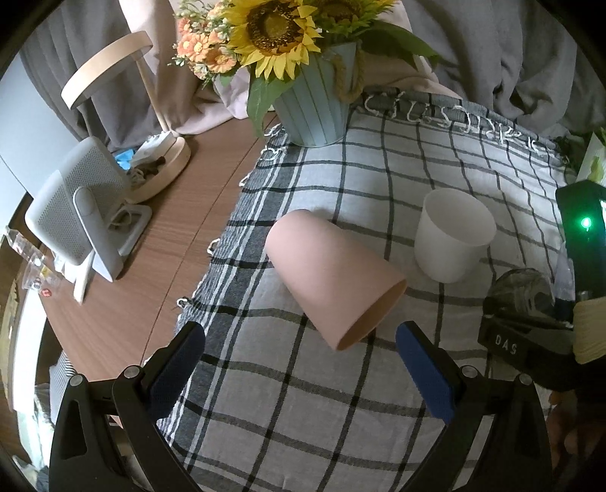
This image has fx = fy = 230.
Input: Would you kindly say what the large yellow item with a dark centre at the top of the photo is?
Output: A sunflower
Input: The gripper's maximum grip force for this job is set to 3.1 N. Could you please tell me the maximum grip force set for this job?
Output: The maximum grip force is set to 3.1 N.
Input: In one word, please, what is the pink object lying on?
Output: Tablecloth
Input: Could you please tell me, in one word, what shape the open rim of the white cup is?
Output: Round
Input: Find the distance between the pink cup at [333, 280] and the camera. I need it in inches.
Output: About 5.6 inches from the camera.
